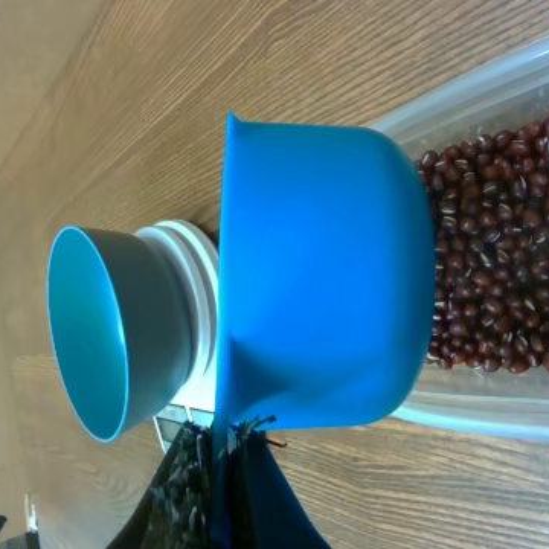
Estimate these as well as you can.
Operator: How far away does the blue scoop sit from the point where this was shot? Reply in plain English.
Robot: The depth of the blue scoop is 96 mm.
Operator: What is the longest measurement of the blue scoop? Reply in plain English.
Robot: The span of the blue scoop along its longest direction is 65 mm.
